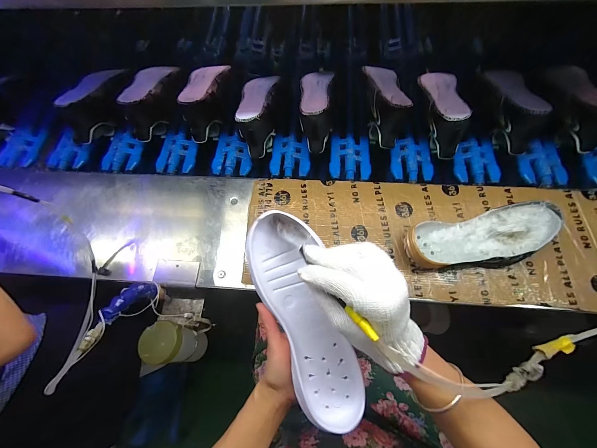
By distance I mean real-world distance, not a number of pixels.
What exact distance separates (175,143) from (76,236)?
29.1cm

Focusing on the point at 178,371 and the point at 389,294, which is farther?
the point at 178,371

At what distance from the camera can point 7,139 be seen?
0.682 metres

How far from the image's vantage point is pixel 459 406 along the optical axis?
0.909 ft

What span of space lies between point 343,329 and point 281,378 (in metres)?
0.127

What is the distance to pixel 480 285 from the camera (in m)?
0.469

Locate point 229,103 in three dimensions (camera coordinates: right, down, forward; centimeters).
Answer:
(-17.5, -30.6, 67.6)

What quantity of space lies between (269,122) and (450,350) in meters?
1.136

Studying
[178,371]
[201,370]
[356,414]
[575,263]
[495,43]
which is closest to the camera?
[356,414]

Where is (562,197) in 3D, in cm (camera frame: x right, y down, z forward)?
(51.4, -5.1, 51.6)

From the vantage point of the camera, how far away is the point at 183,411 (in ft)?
3.378

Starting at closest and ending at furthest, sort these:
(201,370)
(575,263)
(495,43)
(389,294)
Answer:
(389,294) < (575,263) < (495,43) < (201,370)

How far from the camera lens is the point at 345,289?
0.786ft

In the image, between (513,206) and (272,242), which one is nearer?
(272,242)

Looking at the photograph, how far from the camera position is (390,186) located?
0.544 metres

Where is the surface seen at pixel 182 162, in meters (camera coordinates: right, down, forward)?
(-0.279, -0.148, 0.638)

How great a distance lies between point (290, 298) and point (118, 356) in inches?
23.90

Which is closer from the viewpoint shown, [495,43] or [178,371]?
[495,43]

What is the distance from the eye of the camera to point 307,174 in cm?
60.9

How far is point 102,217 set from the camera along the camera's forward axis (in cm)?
55.7

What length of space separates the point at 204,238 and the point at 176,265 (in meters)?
0.071

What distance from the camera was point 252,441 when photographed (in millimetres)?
323

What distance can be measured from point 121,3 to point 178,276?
643 millimetres
